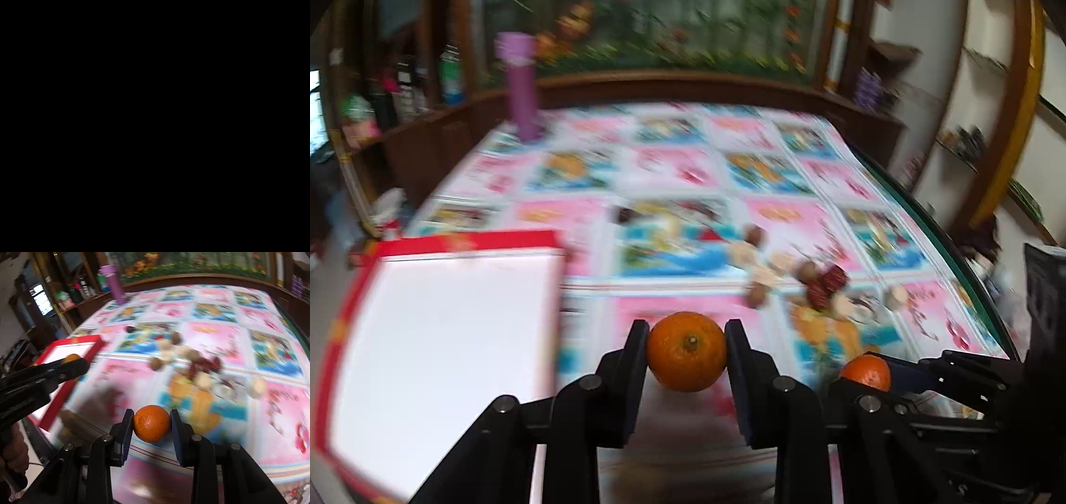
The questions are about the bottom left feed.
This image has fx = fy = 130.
does pixel (81, 298) exceed 0.7 m in distance from the camera
Answer yes or no.
Yes

Estimate the camera's range to the red-rimmed white box seen at (52, 409). Use meters.
Approx. 0.187 m

What's the z-distance of pixel (225, 342) from the camera in meters?
Approx. 0.223 m

Work out whether pixel (135, 473) or pixel (92, 381) is the more distant one.
Pixel (92, 381)

Which sits further from the lens, pixel (43, 345) or pixel (256, 426)?
Pixel (43, 345)

Taking depth into account, what's the distance between pixel (81, 298) and the red-rimmed white box seen at (52, 409) in meters?
Approx. 1.847 m

